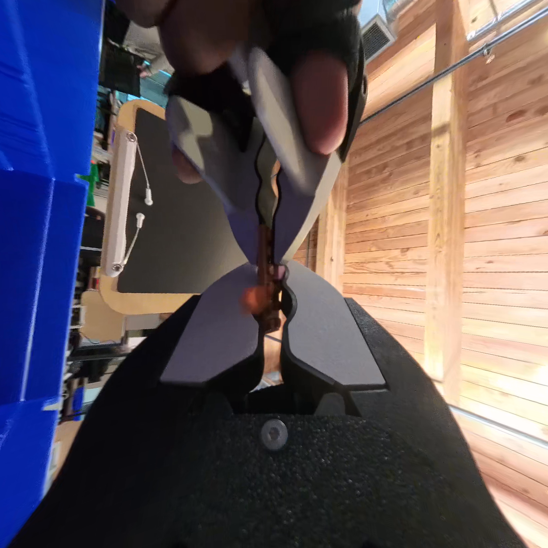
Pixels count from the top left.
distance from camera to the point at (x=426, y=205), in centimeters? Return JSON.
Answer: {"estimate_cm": 227.0}
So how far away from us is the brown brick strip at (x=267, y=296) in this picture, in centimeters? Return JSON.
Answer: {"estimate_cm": 10.1}
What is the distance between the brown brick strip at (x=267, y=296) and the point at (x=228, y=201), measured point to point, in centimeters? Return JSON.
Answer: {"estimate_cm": 4.9}
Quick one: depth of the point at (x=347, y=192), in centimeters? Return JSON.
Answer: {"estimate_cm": 306.2}
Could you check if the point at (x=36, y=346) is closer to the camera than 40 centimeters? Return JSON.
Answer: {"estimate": true}
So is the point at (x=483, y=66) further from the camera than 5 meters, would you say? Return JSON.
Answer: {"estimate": false}
